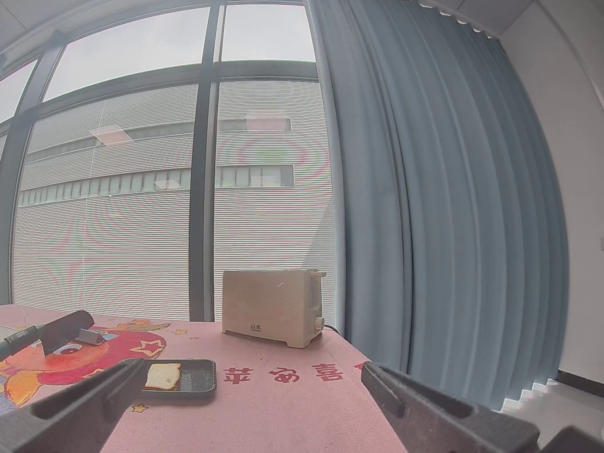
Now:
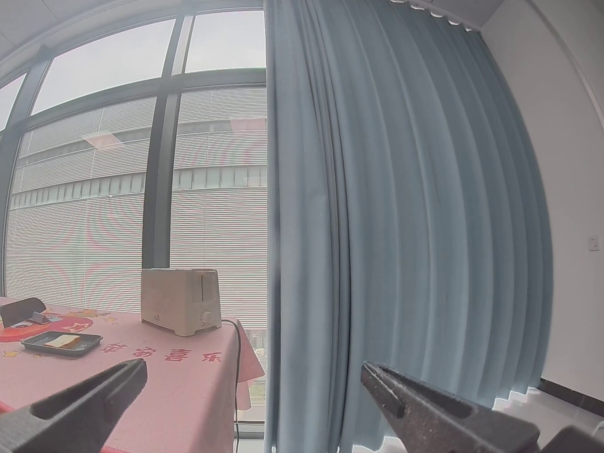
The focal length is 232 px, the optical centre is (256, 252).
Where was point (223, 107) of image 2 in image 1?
[268, 99]
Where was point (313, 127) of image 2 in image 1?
[377, 125]
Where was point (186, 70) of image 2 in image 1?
[222, 58]
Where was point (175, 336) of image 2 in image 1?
[284, 348]
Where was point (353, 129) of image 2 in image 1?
[407, 130]
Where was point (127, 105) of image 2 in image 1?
[158, 93]
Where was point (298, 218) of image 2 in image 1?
[370, 216]
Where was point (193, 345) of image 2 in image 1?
[325, 357]
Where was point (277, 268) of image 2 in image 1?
[347, 268]
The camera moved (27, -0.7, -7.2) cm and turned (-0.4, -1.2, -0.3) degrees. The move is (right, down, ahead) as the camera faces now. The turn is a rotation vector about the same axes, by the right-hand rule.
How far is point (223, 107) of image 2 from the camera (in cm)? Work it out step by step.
Match in image 1: (268, 99)
Lens distortion: too large to triangulate
Depth ≈ 113.4 cm
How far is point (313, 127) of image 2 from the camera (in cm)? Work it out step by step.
Match in image 1: (377, 125)
Lens distortion: too large to triangulate
Depth ≈ 83.9 cm
